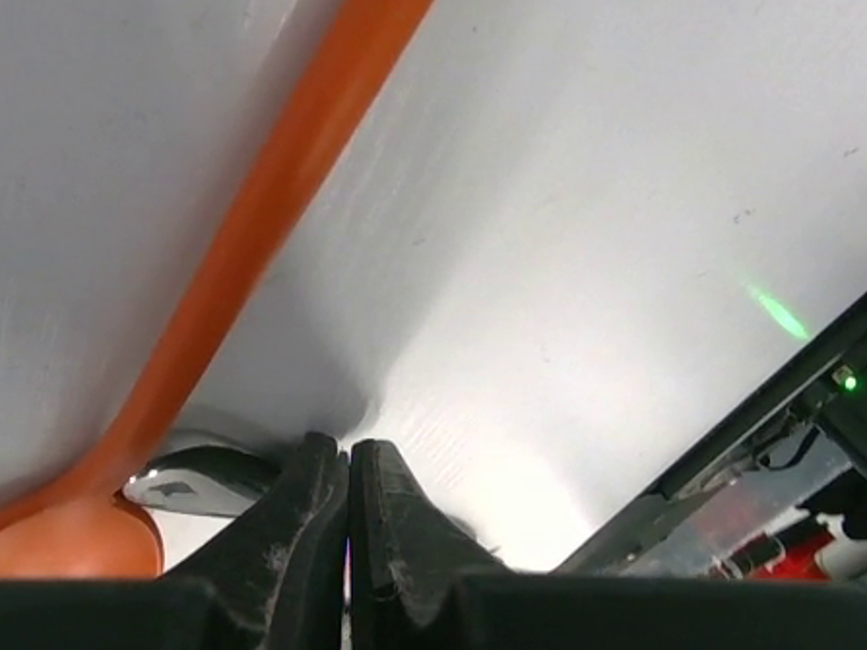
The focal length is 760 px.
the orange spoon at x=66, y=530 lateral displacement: left: 0.042 m
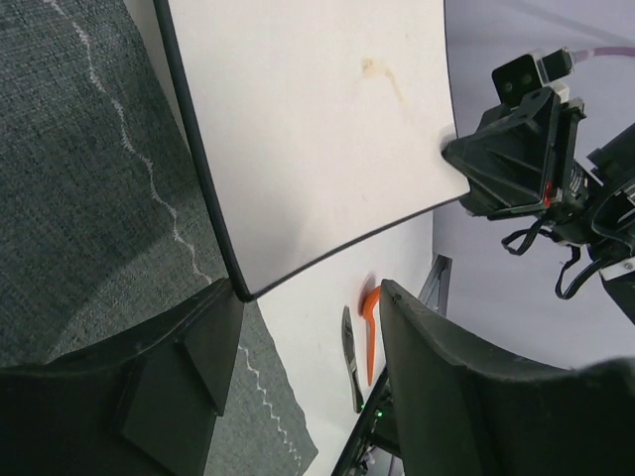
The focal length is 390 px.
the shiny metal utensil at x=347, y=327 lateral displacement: right: 0.028 m
